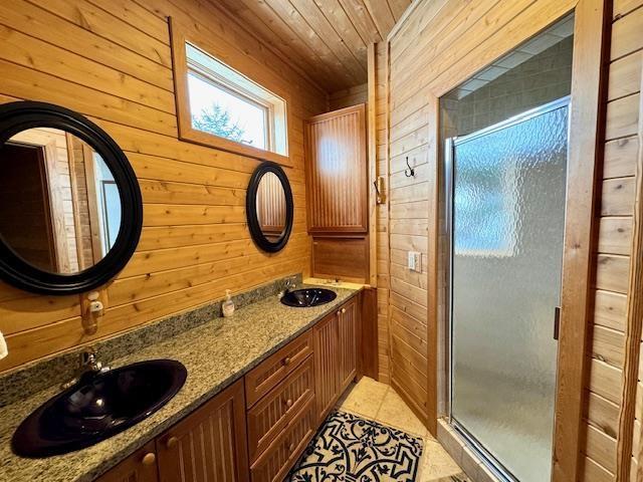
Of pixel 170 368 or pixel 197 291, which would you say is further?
pixel 197 291

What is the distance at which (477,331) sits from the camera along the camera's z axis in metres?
1.41

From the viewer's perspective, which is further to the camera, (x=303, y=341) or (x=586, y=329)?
(x=303, y=341)

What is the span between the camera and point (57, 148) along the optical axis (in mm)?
997

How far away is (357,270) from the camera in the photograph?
2322 millimetres

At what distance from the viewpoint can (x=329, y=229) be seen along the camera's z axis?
7.87ft

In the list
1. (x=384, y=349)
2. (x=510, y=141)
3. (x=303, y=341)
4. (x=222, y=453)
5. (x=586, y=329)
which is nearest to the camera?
(x=586, y=329)

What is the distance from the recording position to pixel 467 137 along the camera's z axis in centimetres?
140

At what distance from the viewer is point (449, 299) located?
1.57m

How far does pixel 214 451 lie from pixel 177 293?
0.78 meters

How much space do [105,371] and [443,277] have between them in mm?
1766

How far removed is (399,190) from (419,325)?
999 mm

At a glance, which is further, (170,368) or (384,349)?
(384,349)

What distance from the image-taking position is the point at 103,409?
0.96 meters

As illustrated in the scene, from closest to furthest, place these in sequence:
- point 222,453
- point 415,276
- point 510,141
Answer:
point 222,453 < point 510,141 < point 415,276

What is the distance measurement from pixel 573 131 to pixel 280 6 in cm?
176

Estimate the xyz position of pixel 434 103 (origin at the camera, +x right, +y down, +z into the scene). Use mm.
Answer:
(671, -814, 1498)

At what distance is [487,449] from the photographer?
4.53ft

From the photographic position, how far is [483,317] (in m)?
1.36

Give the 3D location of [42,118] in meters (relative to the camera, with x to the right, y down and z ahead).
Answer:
(-1.04, -0.46, 0.94)

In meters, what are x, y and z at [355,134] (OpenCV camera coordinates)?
(0.29, -0.93, 2.18)

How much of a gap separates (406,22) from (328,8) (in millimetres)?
540

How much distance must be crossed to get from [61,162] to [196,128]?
0.69 metres
